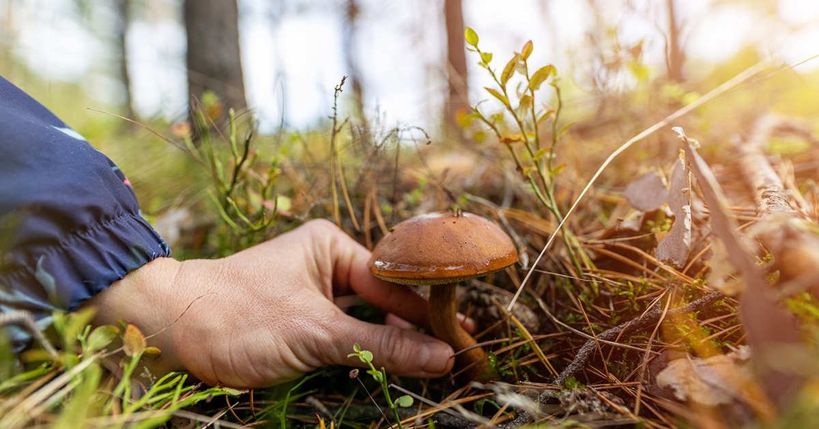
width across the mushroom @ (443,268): 61 mm.
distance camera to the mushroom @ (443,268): 172 mm.
